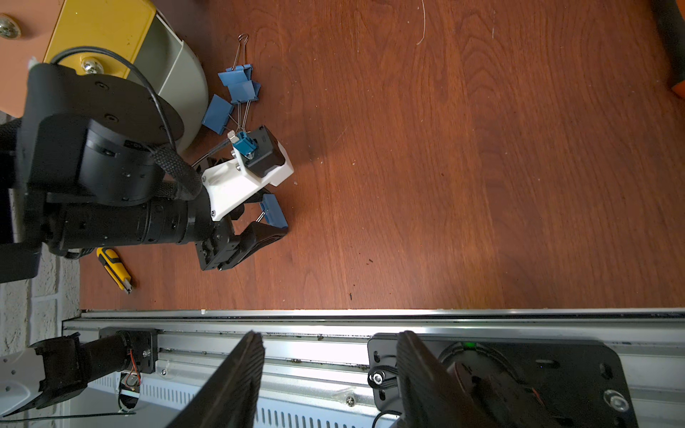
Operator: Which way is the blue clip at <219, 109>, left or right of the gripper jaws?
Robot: left
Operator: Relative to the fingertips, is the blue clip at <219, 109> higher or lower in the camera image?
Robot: higher
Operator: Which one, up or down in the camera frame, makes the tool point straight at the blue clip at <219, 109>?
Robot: up
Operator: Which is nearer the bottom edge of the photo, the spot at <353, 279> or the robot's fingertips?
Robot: the robot's fingertips
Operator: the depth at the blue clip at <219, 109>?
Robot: roughly 38.7 cm
